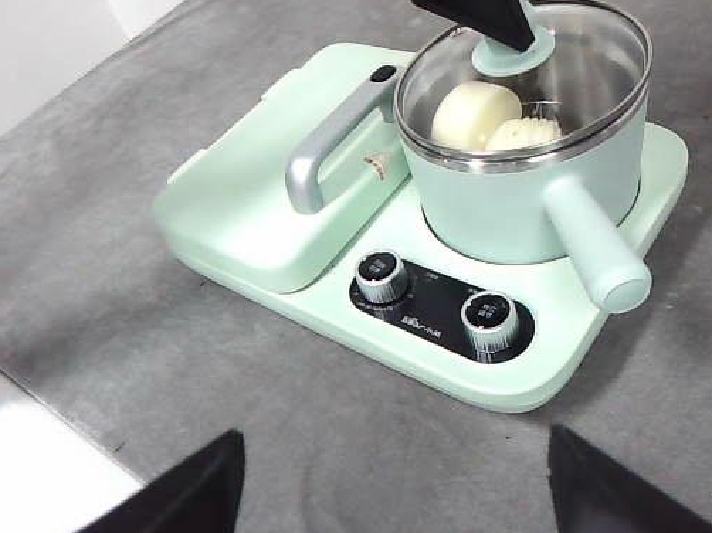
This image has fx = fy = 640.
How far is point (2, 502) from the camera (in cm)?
46.4
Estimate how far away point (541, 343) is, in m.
0.38
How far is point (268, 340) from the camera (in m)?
0.50
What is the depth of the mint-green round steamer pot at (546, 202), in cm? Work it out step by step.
Actual span ≈ 14.3 cm
Edges: (405, 154), (640, 156)
Span in the image = √((640 − 405)² + (156 − 154)²) = 235 px
Depth = focal length × actual span ÷ span in the image = 640 × 14.3 ÷ 235 = 38.9 cm
